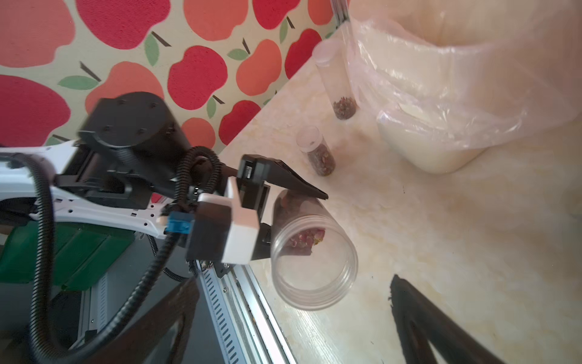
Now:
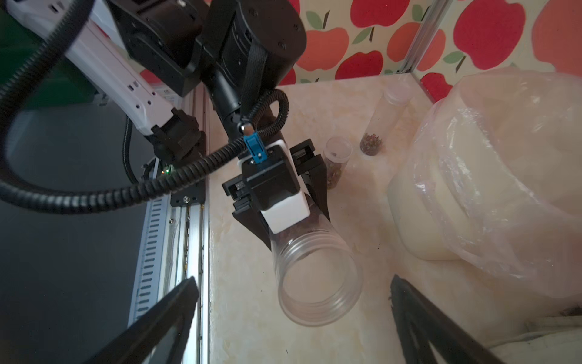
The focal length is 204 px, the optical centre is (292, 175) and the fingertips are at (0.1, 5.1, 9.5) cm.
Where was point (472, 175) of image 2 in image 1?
[406, 75]
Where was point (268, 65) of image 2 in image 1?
[152, 149]
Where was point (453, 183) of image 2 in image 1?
[394, 95]
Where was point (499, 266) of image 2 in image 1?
[489, 132]
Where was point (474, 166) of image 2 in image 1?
[402, 66]
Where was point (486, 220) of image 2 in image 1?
[442, 102]
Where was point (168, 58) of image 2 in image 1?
[112, 194]
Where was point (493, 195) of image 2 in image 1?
[433, 76]
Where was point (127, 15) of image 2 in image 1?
[72, 187]
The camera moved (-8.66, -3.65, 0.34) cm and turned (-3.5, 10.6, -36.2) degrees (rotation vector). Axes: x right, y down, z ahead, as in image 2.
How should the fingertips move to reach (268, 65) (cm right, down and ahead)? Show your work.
Match in image 1: (152, 149)
Lens distortion: small
Without the rotation = (152, 149) rotated by (3.5, -10.6, 36.2) degrees = (143, 28)
Disparity in x = 143 - 268 = -125 px
Pixels from centre = 143 - 292 = -149 px
Depth = (focal length * move right - pixels from centre * move ahead) / disparity = (204 * (-8.66) - (-149) * 0.34) / (-125) = (-1766.64 - (-50.66)) / (-125) = -1715.98 / (-125) = 13.7 cm
Right of the camera ~ -1.6 cm
Down from the camera ~ -6.8 cm
From the fingertips = (right, down, depth) - fingertips = (-1.6, -6.8, 13.7) - (0.1, 5.1, 9.5) = (-1.7, -11.9, 4.2) cm
Between the fingers? no
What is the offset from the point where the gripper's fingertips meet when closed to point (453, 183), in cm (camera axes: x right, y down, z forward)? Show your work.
Match in image 1: (394, 95)
Lens distortion: small
Without the rotation = (394, 95) rotated by (3.5, -10.6, 36.2) degrees = (382, 149)
Disparity in x = 382 - 453 = -71 px
Pixels from centre = 382 - 292 = 90 px
Depth = (focal length * move right - pixels from centre * move ahead) / disparity = (204 * (-8.66) - 90 * 0.34) / (-71) = (-1766.64 - 30.6) / (-71) = -1797.24 / (-71) = 25.3 cm
Right of the camera = (x - centre x) * depth / focal length = (453 - 292) * 25.3 / 204 = 20.0 cm
Down from the camera = (y - centre y) * depth / focal length = (183 - 175) * 25.3 / 204 = 1.0 cm
From the fingertips = (right, down, depth) - fingertips = (20.0, 1.0, 25.3) - (0.1, 5.1, 9.5) = (19.9, -4.1, 15.8) cm
Between the fingers? no
